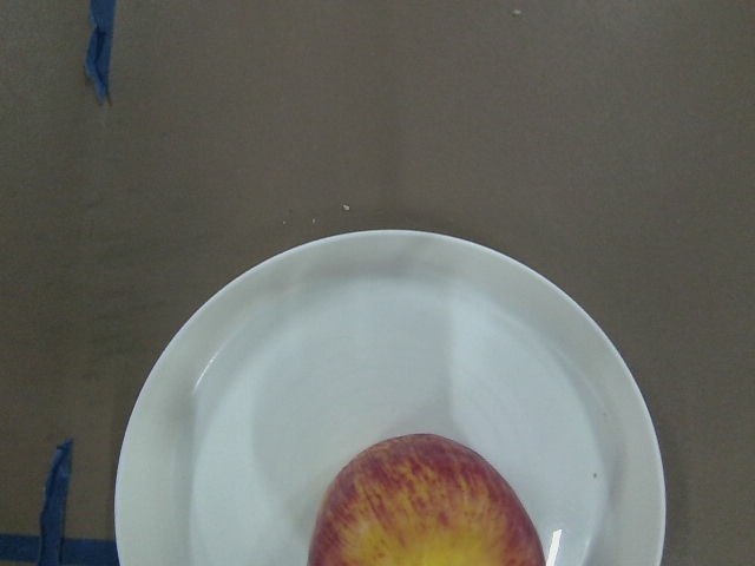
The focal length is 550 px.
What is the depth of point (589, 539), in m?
0.191
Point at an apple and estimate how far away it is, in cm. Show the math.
Pixel: (418, 500)
Edge pixels: (323, 499), (518, 499)
Apparent size = 518 − 323 = 195 px
Actual size ≈ 5.6 cm
Distance from the camera = focal length × actual size / apparent size = 550 × 5.6 / 195 = 15.8 cm
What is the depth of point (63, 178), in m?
0.208
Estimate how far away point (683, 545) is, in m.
0.201
